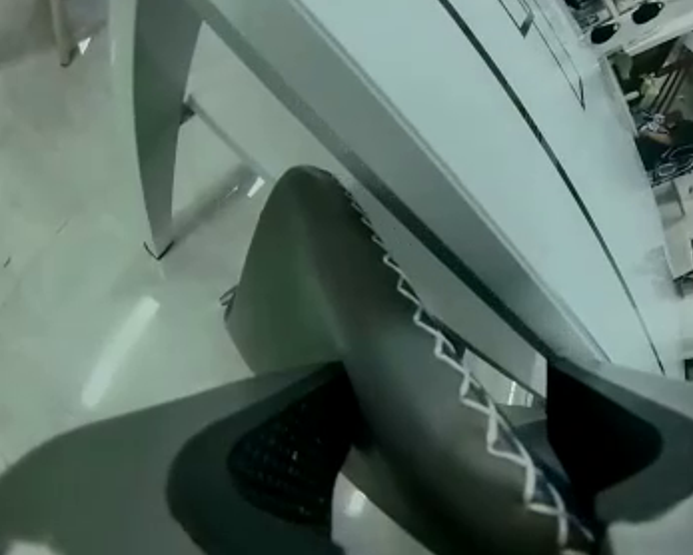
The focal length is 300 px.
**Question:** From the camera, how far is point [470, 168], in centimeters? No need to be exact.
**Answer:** Looks like 6 cm.

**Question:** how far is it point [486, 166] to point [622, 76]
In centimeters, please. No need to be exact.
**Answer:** 502 cm or so.

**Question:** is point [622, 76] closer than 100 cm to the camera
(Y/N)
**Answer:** N.

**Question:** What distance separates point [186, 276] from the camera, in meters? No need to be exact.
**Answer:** Roughly 0.72 m from the viewpoint.

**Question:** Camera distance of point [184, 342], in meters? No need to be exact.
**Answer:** Approximately 0.70 m.

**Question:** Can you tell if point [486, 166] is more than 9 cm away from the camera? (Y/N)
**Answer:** N.

